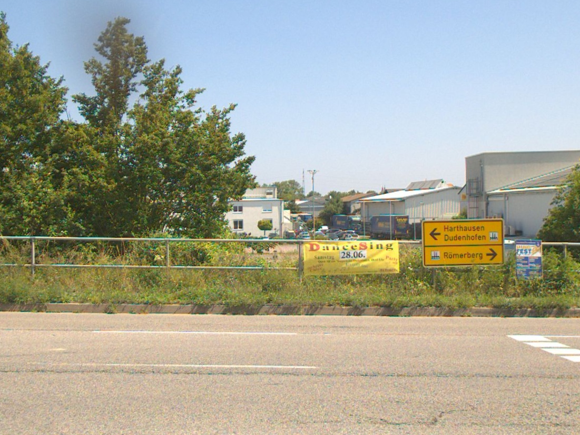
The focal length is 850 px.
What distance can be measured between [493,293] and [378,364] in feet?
25.4

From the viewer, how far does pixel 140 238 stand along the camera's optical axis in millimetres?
19025

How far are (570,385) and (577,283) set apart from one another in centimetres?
1117

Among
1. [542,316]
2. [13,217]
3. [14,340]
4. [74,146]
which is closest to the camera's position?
[14,340]

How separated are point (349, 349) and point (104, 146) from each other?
40.1 feet

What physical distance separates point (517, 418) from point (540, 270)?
42.5 feet

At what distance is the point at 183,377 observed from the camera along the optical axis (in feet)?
27.7

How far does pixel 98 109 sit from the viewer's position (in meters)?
22.0

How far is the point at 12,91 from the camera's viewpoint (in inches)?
914

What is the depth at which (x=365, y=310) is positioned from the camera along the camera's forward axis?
53.0ft

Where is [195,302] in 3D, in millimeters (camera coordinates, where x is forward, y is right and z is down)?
(16086, -1788, 1526)

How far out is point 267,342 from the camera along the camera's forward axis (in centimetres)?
1136

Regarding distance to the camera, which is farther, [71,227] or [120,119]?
[120,119]

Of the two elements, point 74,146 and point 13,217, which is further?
point 74,146

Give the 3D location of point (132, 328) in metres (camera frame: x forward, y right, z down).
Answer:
(12.85, -2.40, 1.60)

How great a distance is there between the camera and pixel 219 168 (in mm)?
23693

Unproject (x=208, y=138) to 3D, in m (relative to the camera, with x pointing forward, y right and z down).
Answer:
(23.27, -2.24, -2.06)

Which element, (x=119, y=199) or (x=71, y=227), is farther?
(x=119, y=199)

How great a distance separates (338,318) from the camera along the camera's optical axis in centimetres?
1507

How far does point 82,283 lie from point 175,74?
8002 millimetres

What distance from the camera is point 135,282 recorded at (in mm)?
18948

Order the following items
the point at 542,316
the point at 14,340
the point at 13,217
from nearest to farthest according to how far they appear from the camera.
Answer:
1. the point at 14,340
2. the point at 542,316
3. the point at 13,217

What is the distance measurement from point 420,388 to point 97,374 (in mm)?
3208
